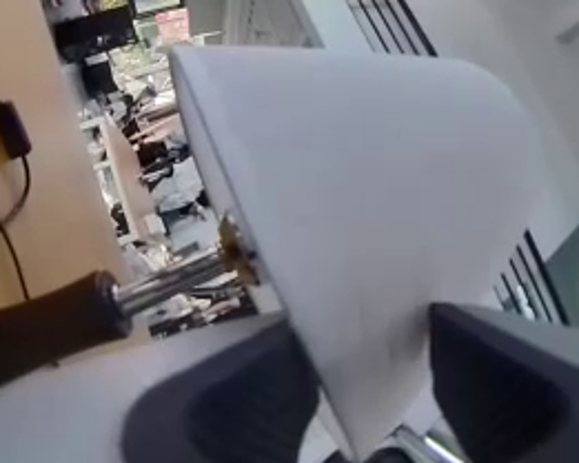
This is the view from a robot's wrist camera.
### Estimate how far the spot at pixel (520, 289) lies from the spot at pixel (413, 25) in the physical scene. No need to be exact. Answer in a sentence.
Measured in 3D, the distance from the spot at pixel (413, 25) to the spot at pixel (520, 289) is 299 cm.

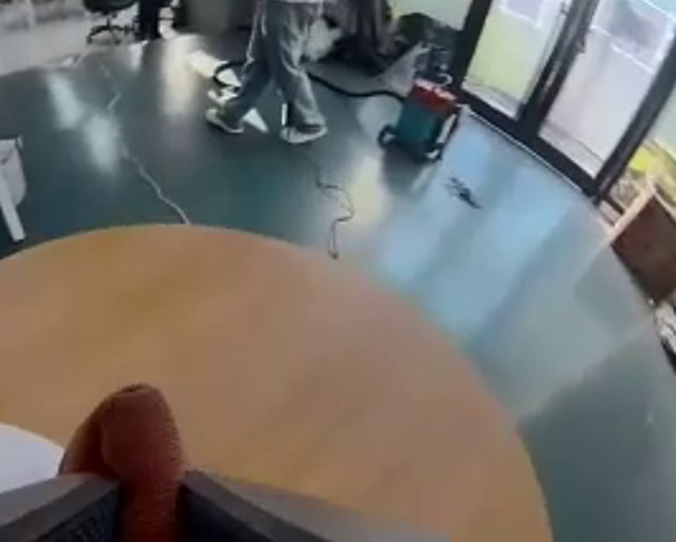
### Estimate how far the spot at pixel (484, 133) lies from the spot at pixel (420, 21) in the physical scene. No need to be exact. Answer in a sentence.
Measured in 3D, the distance from the spot at pixel (420, 21) to the spot at pixel (484, 133) is 121 cm.

